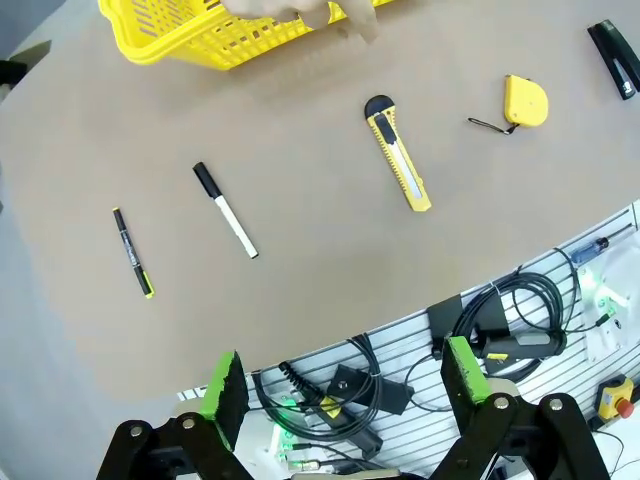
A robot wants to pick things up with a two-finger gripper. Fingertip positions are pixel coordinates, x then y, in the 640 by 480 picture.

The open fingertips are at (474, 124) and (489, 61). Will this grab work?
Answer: No

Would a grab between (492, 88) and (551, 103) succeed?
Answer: Yes

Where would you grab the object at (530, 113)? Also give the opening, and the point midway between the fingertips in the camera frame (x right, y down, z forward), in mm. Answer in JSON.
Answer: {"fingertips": [[496, 91], [541, 128]], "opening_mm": 77, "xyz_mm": [253, -167, 384]}

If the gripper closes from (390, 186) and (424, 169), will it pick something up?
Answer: Yes

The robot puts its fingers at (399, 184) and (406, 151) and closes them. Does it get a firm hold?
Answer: No

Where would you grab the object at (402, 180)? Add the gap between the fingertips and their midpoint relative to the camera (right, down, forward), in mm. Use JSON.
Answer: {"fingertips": [[387, 172], [418, 162]], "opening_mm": 40, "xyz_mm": [100, -89, 414]}

